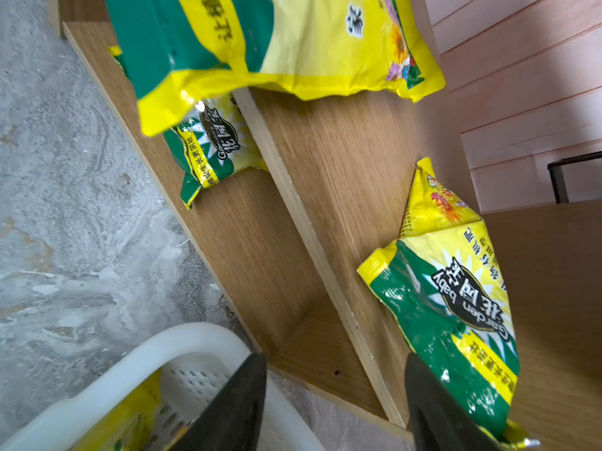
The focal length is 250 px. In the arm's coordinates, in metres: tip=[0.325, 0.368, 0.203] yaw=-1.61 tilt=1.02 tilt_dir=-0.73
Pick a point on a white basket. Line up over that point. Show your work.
White basket: pixel (198, 353)
Spot straight below the gripper: (237, 338)
Error right in the image ≈ -0.020 m
Error up in the image ≈ -0.006 m
Image right, in the arm's axes = (cos(yaw), sin(yaw)) = (cos(-1.61), sin(-1.61)) = (-0.039, -0.999)
Image up, in the arm's axes = (-sin(yaw), cos(yaw)) = (0.999, -0.039)
Move = error right × image right + error up × image up = -0.020 × (-0.039, -0.999) + (-0.006) × (0.999, -0.039) = (-0.005, 0.020) m
New position = tip + move = (0.325, 0.368) + (-0.005, 0.020) = (0.320, 0.388) m
Distance to move = √((-0.005)² + 0.020²) = 0.021 m
Lined up already (within 0.02 m)? 0.021 ≥ 0.02, so no
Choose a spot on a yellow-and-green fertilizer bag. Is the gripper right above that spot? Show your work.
Yellow-and-green fertilizer bag: pixel (434, 276)
Spot straight below the gripper: (237, 338)
Error right in the image ≈ 0.061 m
Error up in the image ≈ 0.033 m
Image right, in the arm's axes = (cos(yaw), sin(yaw)) = (cos(-1.61), sin(-1.61)) = (-0.039, -0.999)
Image up, in the arm's axes = (-sin(yaw), cos(yaw)) = (0.999, -0.039)
Move = error right × image right + error up × image up = 0.061 × (-0.039, -0.999) + 0.033 × (0.999, -0.039) = (0.031, -0.062) m
New position = tip + move = (0.325, 0.368) + (0.031, -0.062) = (0.356, 0.306) m
Distance to move = √(0.031² + (-0.062)²) = 0.069 m
Lined up (within 0.02 m)? 0.069 ≥ 0.02, so no
